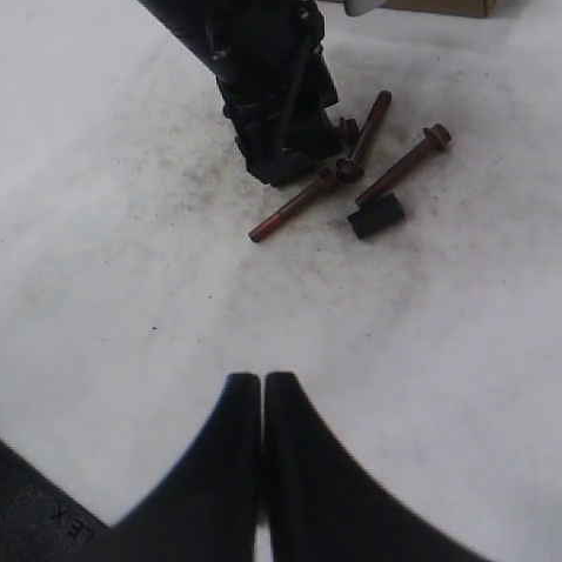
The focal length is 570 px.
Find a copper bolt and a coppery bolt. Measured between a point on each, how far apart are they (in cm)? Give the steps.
Copper bolt: at (325, 182), depth ≈ 40.4 cm
Coppery bolt: at (437, 139), depth ≈ 38.4 cm
Gap in the image plane ≈ 7.7 cm
Depth gap = 40.4 − 38.4 = 2.0 cm
Total distance = √(gap in the image plane² + depth gap²) = √(7.7² + 2.0²) = 8.0 cm
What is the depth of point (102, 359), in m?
0.432
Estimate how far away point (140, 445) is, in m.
0.394
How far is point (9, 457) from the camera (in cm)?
41.7
